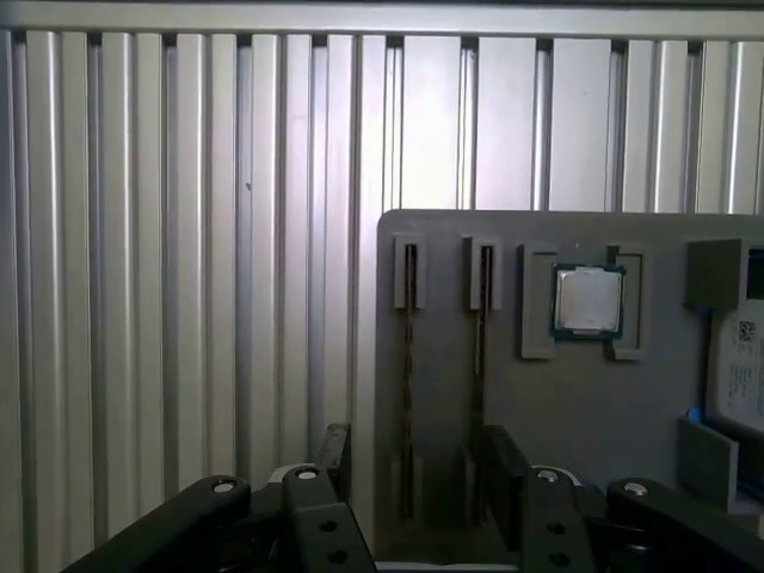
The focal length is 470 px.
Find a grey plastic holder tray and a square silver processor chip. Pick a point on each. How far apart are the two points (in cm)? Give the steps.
Grey plastic holder tray: at (590, 408), depth ~ 24.7 cm
Square silver processor chip: at (587, 305), depth ~ 23.2 cm
Gap in the image plane ~ 5.6 cm
Depth gap = 24.7 - 23.2 = 1.5 cm
Distance = sqrt(gap in the image plane**2 + depth gap**2) = sqrt(5.6**2 + 1.5**2) = 5.8 cm
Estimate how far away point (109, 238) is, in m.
0.252
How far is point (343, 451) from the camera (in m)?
0.127
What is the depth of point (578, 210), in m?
0.244
